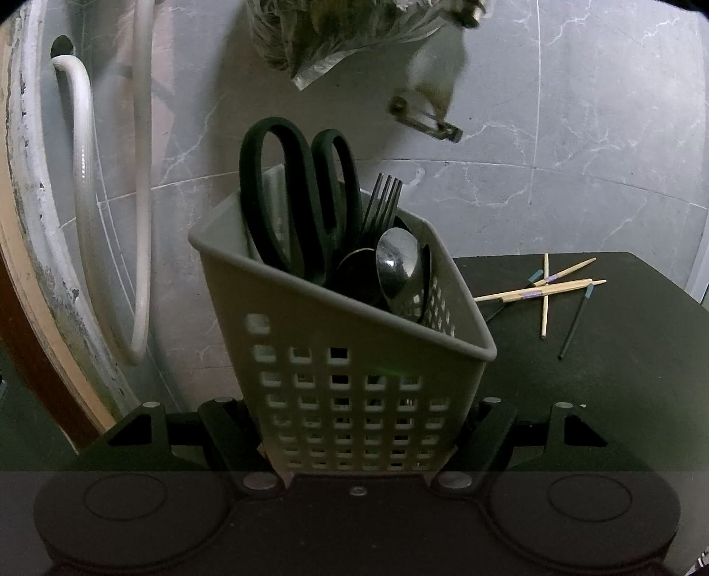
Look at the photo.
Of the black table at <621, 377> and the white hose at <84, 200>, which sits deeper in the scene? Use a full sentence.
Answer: Between the white hose at <84, 200> and the black table at <621, 377>, the one that lies farther from the camera is the black table.
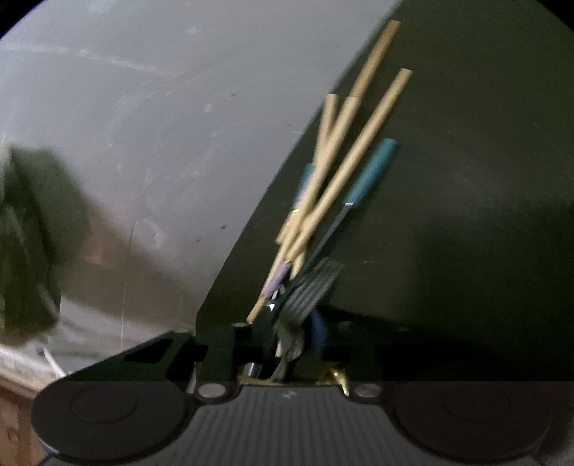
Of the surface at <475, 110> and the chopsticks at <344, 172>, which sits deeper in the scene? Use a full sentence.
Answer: Between the chopsticks at <344, 172> and the surface at <475, 110>, the one that lies farther from the camera is the chopsticks at <344, 172>.
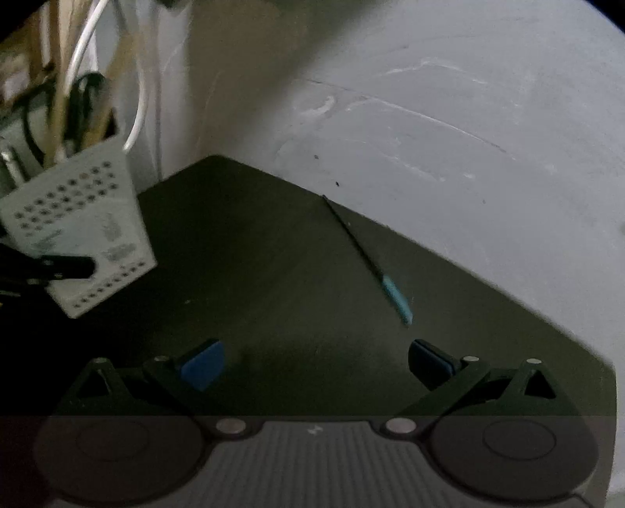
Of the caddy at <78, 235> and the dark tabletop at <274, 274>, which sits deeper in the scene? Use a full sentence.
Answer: Between the dark tabletop at <274, 274> and the caddy at <78, 235>, the one that lies farther from the camera is the dark tabletop.
